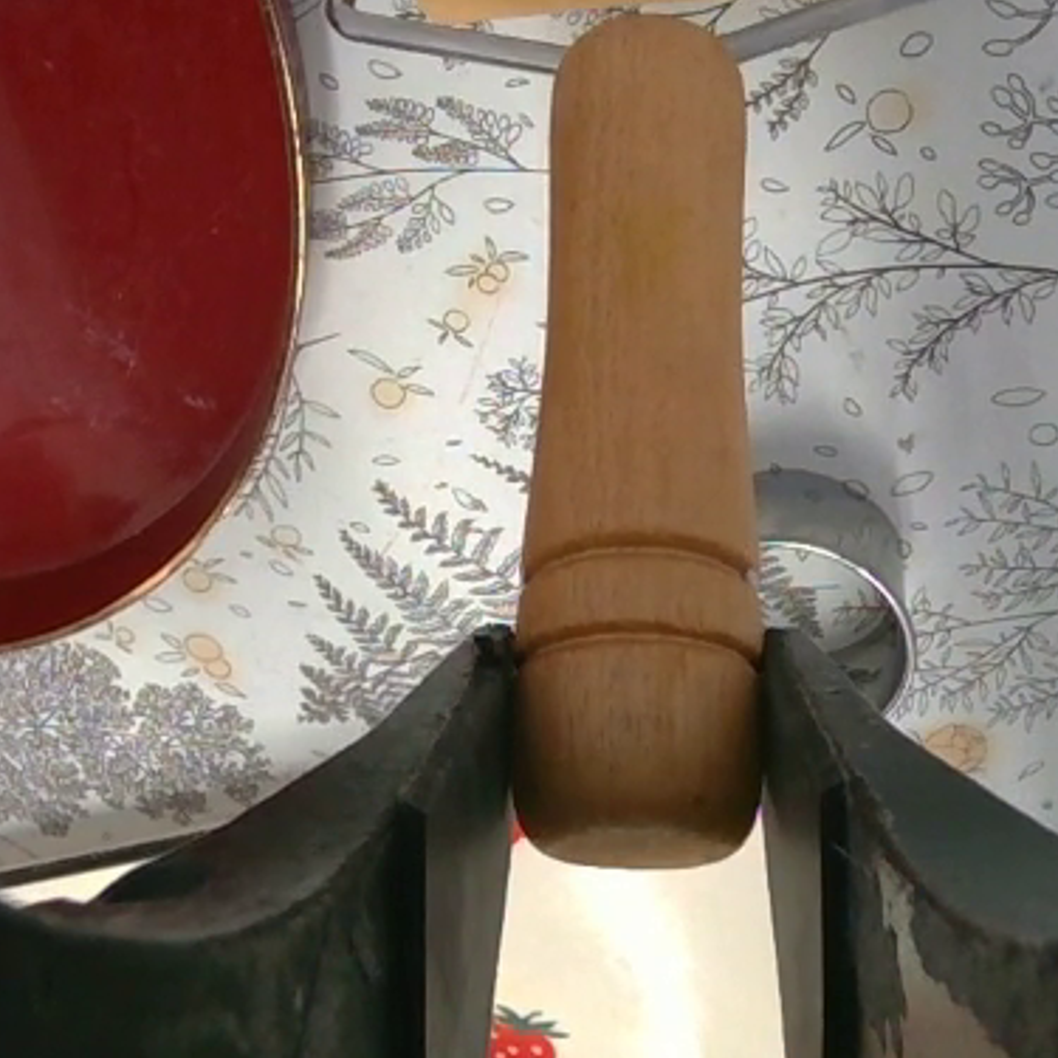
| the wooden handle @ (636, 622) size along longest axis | 0.10 m |
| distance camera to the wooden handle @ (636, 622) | 0.13 m |
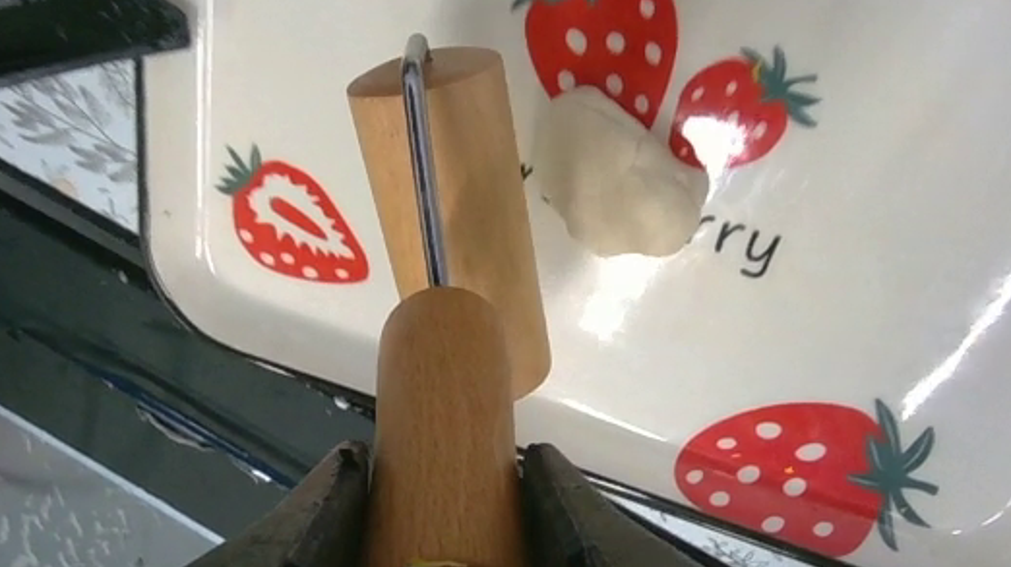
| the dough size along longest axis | 0.06 m |
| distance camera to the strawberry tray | 0.23 m |
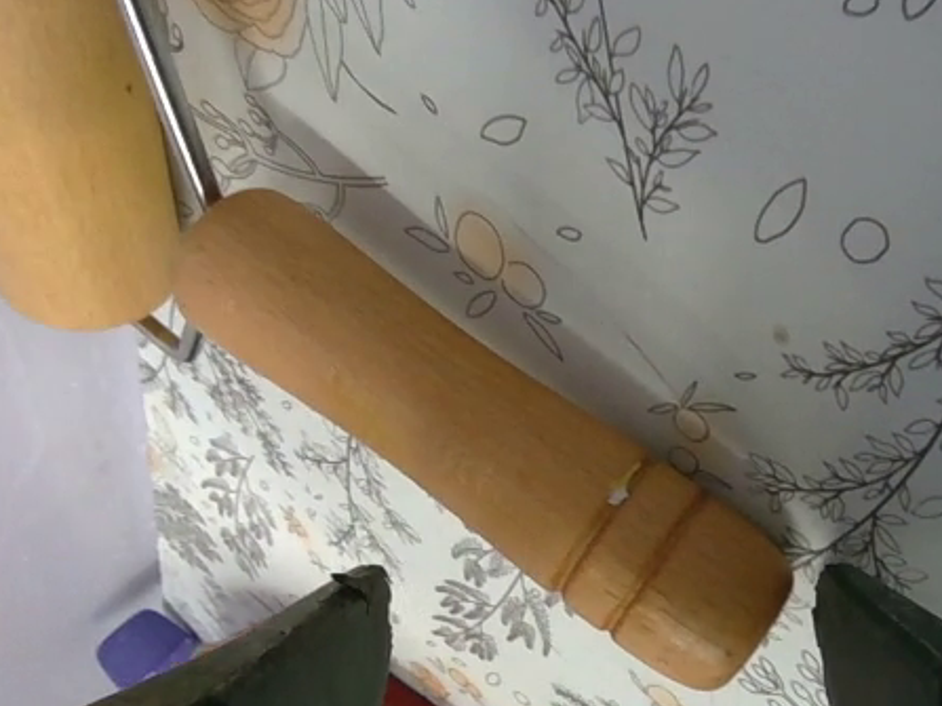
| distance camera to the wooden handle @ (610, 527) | 0.14 m |
